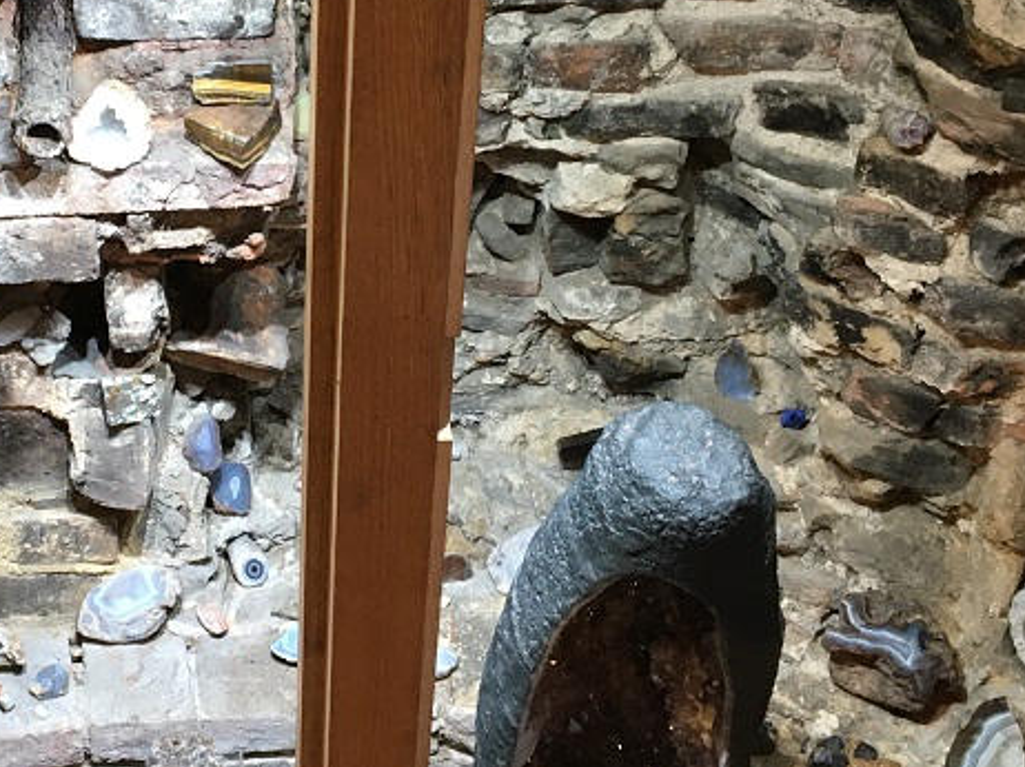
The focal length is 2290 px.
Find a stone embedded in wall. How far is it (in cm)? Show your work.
Position in the image: (174, 5)
Opposite edges: (72, 5), (276, 5)
Span in the image = 276 − 72 = 204 px
True span ≈ 15.6 cm
Distance from the camera = focal length × true span / span in the image = 2290 × 15.6 / 204 = 175.1 cm
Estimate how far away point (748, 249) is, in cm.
207.9
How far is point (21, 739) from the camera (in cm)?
187.9
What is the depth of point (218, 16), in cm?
175.6
